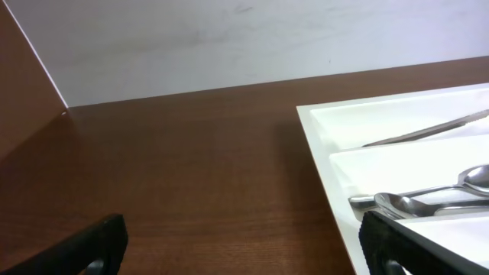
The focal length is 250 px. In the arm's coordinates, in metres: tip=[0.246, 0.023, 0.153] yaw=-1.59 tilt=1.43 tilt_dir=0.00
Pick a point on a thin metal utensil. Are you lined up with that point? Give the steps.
Thin metal utensil: pixel (440, 128)
Going straight down, the gripper lands: below the picture
Error right in the picture ~ 0.266 m
Error up in the picture ~ 0.243 m
Picture right, in the arm's axes = (cos(yaw), sin(yaw)) = (cos(-1.59), sin(-1.59)) = (-0.019, -1.000)
Picture up, in the arm's axes = (-sin(yaw), cos(yaw)) = (1.000, -0.019)
Move = error right * picture right + error up * picture up = 0.266 * (-0.019, -1.000) + 0.243 * (1.000, -0.019) = (0.238, -0.271) m
Target = tip + move = (0.246, 0.023) + (0.238, -0.271) = (0.484, -0.248) m
Distance to move = sqrt(0.238**2 + (-0.271)**2) = 0.361 m
Lined up (within 0.02 m)? 0.361 >= 0.02, so no
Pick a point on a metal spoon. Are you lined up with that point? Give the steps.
Metal spoon: pixel (474, 176)
Going straight down, the gripper lands: below the picture
Error right in the picture ~ 0.248 m
Error up in the picture ~ 0.150 m
Picture right, in the arm's axes = (cos(yaw), sin(yaw)) = (cos(-1.59), sin(-1.59)) = (-0.019, -1.000)
Picture up, in the arm's axes = (-sin(yaw), cos(yaw)) = (1.000, -0.019)
Move = error right * picture right + error up * picture up = 0.248 * (-0.019, -1.000) + 0.150 * (1.000, -0.019) = (0.145, -0.251) m
Target = tip + move = (0.246, 0.023) + (0.145, -0.251) = (0.391, -0.228) m
Distance to move = sqrt(0.145**2 + (-0.251)**2) = 0.290 m
Lined up (within 0.02 m)? 0.290 >= 0.02, so no
